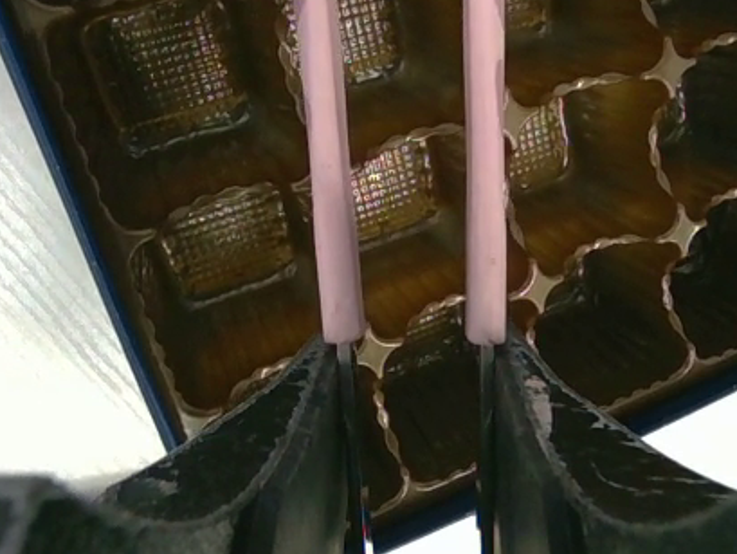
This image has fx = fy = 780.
[request] Quick one: point x=674, y=433 nearer the lens than point x=319, y=18?
[reply] no
[request] Who is nearer to the camera, point x=694, y=262 or point x=22, y=129?
[reply] Point x=22, y=129.
[request] Tell me the distance between point x=399, y=38 and point x=454, y=520. Round it.
[reply] My estimate is 12 cm.
[request] Depth reading at point x=454, y=520? Round it.
[reply] Close to 20 cm.
[request] Say the depth of point x=415, y=390. Round it.
[reply] Around 23 cm.
[request] Is the gap between the camera and point x=399, y=38 smaller than 40 cm?
[reply] yes
[request] Give an estimate of the distance between point x=694, y=262 and point x=22, y=129. Round it.
[reply] Roughly 18 cm in a straight line.
